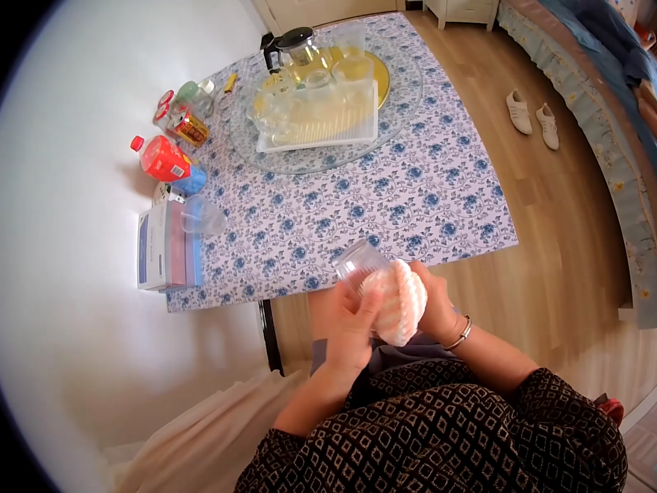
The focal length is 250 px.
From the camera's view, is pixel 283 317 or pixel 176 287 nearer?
pixel 176 287

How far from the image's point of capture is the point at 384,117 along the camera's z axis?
466mm

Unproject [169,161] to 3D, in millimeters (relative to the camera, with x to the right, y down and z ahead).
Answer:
(-343, -177, 434)

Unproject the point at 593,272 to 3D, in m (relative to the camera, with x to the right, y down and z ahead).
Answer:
(1.311, 0.134, 0.721)

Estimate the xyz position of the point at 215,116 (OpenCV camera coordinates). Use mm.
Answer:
(-343, -376, 618)

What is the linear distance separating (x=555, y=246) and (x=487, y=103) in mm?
882

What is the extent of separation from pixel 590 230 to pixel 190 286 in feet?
5.46

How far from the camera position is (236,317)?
85.6 centimetres

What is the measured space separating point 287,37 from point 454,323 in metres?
0.62

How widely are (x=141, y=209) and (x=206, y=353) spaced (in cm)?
47.0

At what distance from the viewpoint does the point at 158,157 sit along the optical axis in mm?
413

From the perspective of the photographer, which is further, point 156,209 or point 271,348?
point 271,348

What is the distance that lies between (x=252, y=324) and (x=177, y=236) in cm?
55.3

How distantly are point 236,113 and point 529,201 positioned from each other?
3.991 ft

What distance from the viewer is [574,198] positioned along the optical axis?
31.69 inches

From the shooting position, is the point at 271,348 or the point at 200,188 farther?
the point at 271,348

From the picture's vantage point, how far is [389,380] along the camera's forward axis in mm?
346

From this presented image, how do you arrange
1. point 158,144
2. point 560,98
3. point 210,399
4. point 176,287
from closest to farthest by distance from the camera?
point 210,399 < point 158,144 < point 176,287 < point 560,98

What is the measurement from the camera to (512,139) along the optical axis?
974 millimetres

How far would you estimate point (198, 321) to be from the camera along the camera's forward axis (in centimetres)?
68.3

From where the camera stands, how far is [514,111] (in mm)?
932

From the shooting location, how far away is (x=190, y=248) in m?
0.53

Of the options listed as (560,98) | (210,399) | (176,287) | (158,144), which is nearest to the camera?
(210,399)
